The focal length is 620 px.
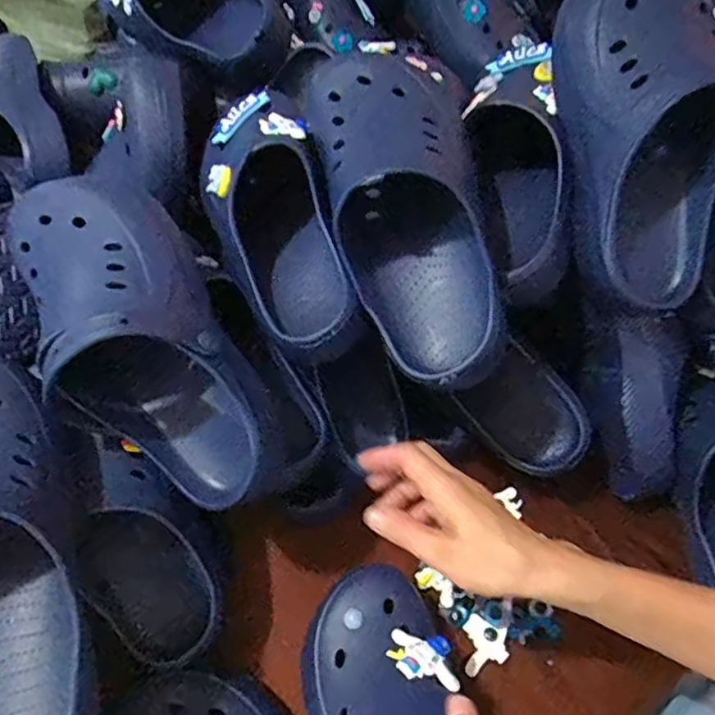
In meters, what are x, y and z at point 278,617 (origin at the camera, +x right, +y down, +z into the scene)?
(-0.069, 0.228, 0.544)

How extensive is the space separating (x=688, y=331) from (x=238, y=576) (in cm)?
45.7

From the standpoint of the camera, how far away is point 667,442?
1.786 ft

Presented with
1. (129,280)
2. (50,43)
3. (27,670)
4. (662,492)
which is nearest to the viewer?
(27,670)

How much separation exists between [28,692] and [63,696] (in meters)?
0.023

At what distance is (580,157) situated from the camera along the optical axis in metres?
0.490

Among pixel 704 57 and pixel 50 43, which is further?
pixel 50 43

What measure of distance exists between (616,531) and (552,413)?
0.440ft

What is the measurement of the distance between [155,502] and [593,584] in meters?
0.315

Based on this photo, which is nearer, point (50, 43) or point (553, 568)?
point (553, 568)

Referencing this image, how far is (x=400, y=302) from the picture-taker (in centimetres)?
50.7

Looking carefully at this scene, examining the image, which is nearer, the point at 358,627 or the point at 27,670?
the point at 27,670

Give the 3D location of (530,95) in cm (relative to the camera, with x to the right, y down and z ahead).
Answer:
(15.0, -22.6, 53.6)

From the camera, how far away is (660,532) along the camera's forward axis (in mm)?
554

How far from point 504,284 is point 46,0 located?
135.1 cm

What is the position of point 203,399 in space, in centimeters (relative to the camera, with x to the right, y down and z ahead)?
(-11.9, 3.3, 48.1)

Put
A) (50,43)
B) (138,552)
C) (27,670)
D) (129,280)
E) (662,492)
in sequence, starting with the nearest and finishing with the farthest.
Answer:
(27,670) < (129,280) < (138,552) < (662,492) < (50,43)

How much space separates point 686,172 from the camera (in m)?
0.494

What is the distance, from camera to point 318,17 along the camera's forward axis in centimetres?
77.6

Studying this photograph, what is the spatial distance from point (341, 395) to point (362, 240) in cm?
14.7

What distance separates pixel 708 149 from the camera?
0.485m

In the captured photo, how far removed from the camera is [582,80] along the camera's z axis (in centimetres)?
48.9

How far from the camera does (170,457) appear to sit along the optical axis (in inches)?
18.92
